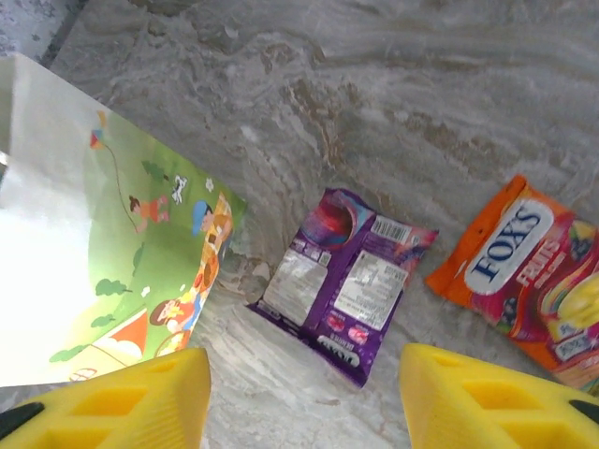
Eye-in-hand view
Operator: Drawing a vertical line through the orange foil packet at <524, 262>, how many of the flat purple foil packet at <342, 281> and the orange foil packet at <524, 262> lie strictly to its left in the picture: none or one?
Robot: one
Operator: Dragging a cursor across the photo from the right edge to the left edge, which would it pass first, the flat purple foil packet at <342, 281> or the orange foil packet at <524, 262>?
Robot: the orange foil packet
